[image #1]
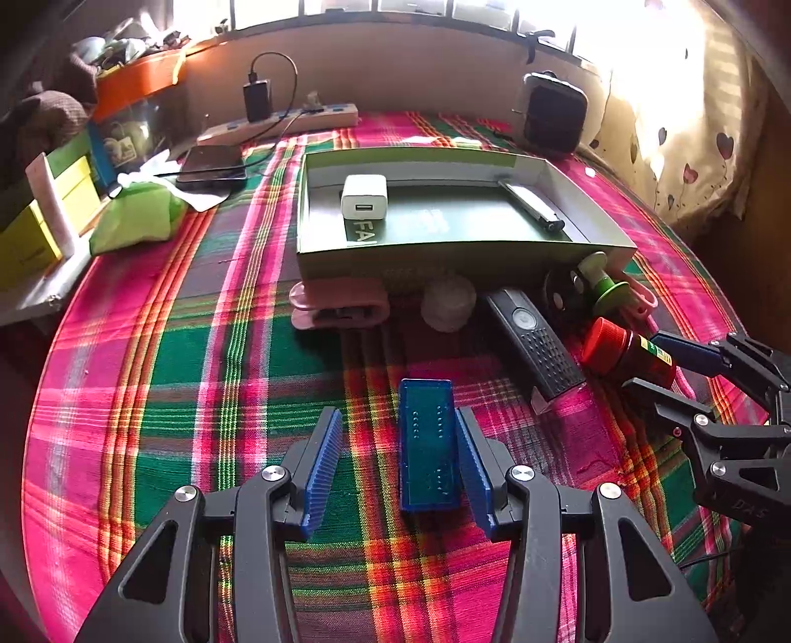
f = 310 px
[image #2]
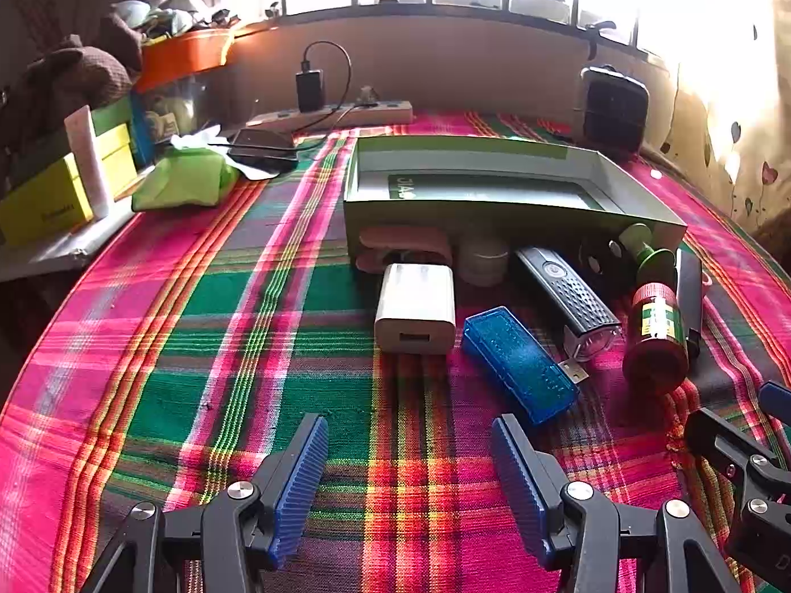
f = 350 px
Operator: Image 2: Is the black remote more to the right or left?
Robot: Right.
